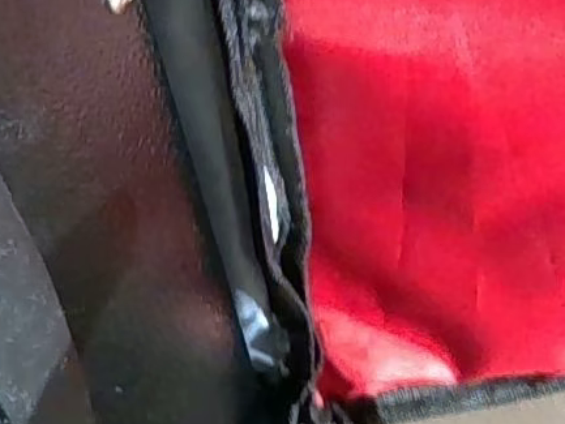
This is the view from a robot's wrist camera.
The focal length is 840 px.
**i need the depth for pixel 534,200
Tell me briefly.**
Close to 233 mm.

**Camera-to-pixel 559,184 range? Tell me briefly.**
Around 229 mm.

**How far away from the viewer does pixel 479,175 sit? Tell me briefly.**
That's 231 mm.

